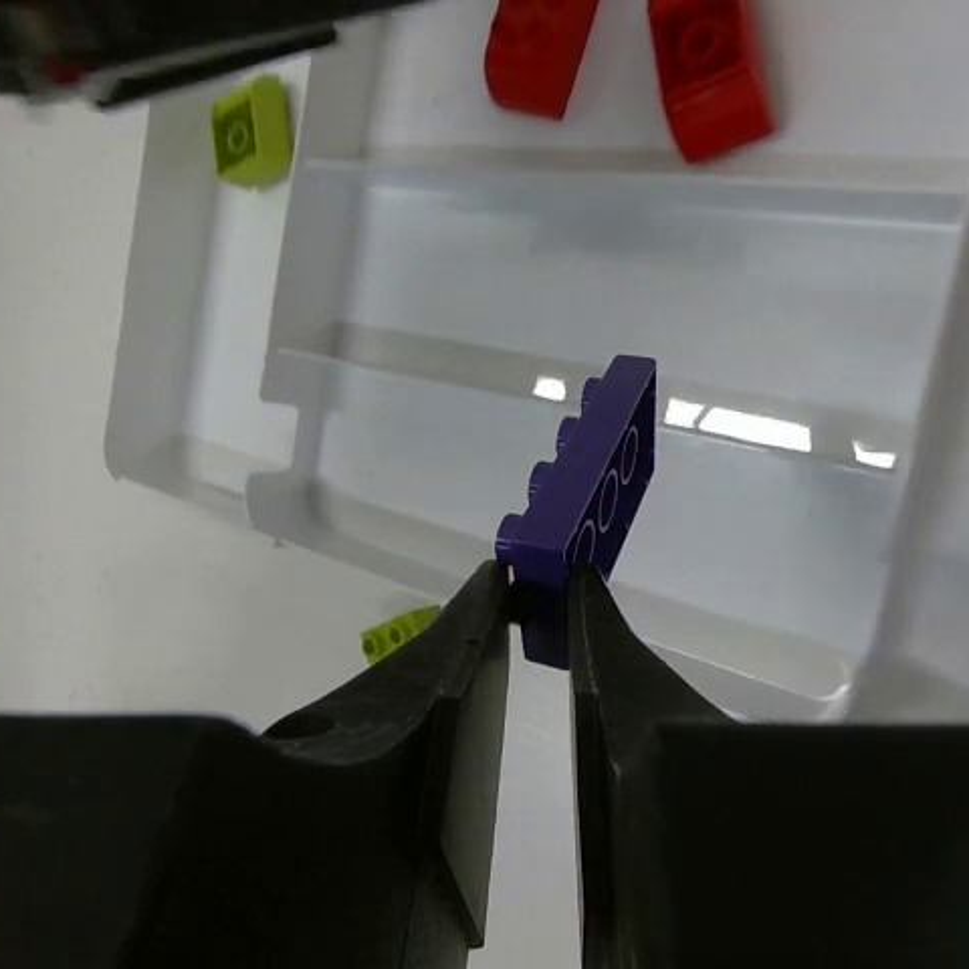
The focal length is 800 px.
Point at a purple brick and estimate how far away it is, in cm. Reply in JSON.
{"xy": [586, 493], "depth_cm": 14.4}
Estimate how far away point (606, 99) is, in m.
0.298
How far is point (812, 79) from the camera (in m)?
0.260
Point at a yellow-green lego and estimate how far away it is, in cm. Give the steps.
Location: (251, 120)
Edges: (246, 85), (257, 185)
Size in pixels = √((257 − 246)² + (185 − 85)²) = 101 px
Real size ≈ 4.5 cm
Distance from the camera = focal length × real size ÷ size in pixels = 800 × 4.5 ÷ 101 = 35.6 cm
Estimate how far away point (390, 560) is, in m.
0.352
